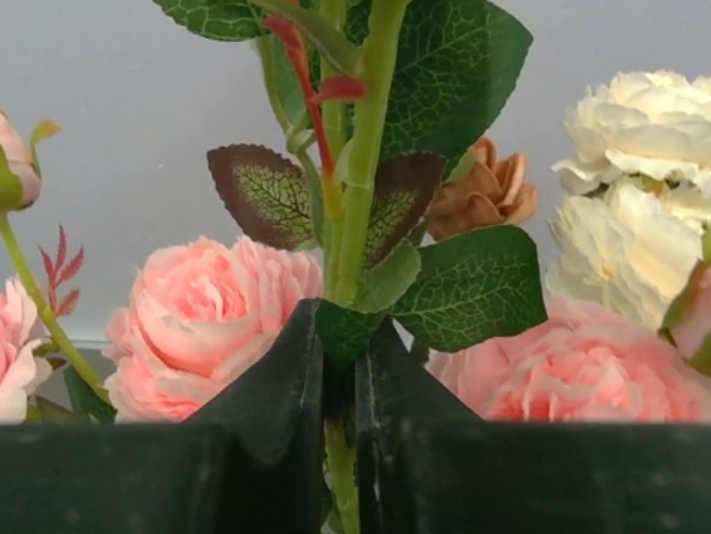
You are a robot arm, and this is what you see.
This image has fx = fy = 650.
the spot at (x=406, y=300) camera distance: 130 millimeters
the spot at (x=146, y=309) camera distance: 175 millimeters
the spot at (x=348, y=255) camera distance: 111 millimeters
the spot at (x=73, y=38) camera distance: 564 millimeters
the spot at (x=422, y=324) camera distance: 130 millimeters
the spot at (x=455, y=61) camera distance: 105 millimeters
